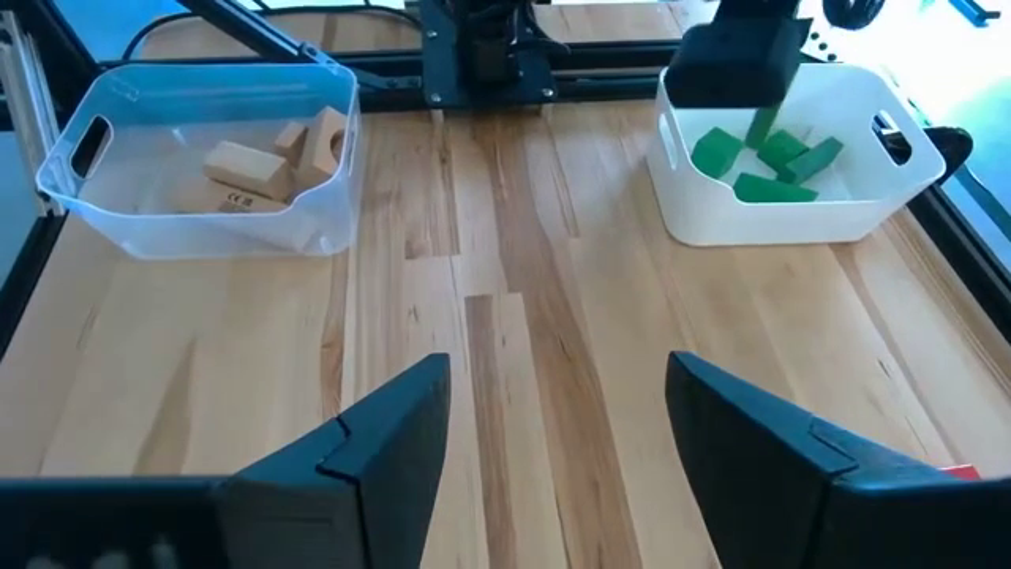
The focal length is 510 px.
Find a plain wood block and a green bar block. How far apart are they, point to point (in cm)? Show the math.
Plain wood block: at (240, 166), depth ≈ 41.3 cm
Green bar block: at (717, 147), depth ≈ 45.1 cm
Gap across the image ≈ 40.3 cm
Depth gap = 45.1 - 41.3 = 3.8 cm
Total distance = √(gap across the image² + depth gap²) = √(40.3² + 3.8²) = 40.5 cm
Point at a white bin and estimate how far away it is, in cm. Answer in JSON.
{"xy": [174, 108], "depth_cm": 44.4}
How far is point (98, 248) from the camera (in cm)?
39.9
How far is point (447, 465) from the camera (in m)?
0.323
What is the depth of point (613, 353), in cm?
37.0
